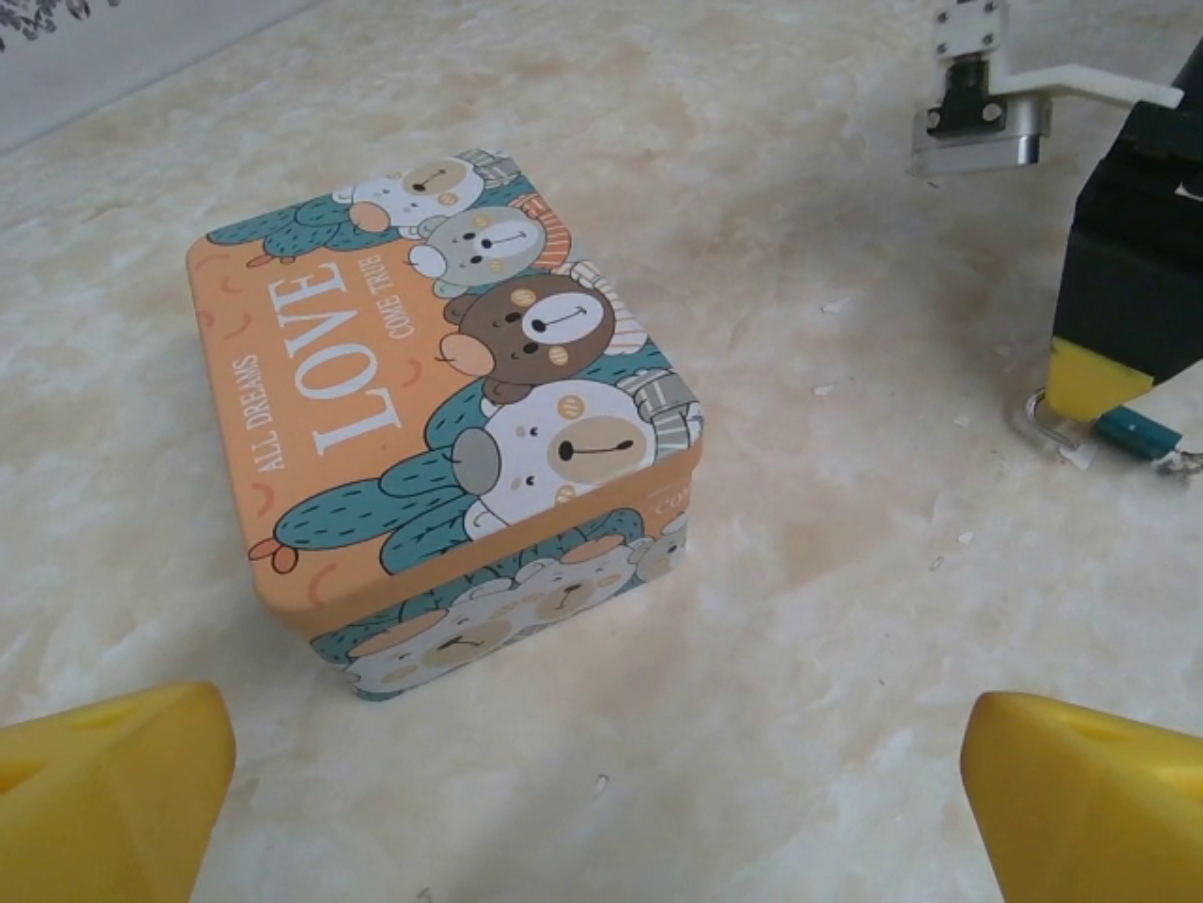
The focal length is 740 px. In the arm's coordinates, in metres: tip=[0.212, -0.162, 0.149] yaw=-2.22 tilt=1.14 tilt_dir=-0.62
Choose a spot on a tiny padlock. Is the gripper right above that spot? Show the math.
Tiny padlock: pixel (1132, 433)
Going straight down, the gripper lands at: (620, 902)
Offset right in the image ≈ 0.190 m
Offset up in the image ≈ 0.145 m
Image right, in the arm's axes = (cos(yaw), sin(yaw)) = (cos(-2.22), sin(-2.22)) = (-0.605, -0.797)
Image up, in the arm's axes = (-sin(yaw), cos(yaw)) = (0.797, -0.605)
Move = offset right × image right + offset up × image up = 0.190 × (-0.605, -0.797) + 0.145 × (0.797, -0.605) = (0.001, -0.239) m
Target = tip + move = (0.212, -0.162) + (0.001, -0.239) = (0.213, -0.401) m
Length of the move = √(0.001² + (-0.239)²) = 0.239 m
Lined up (within 0.02 m)? 0.239 ≥ 0.02, so no
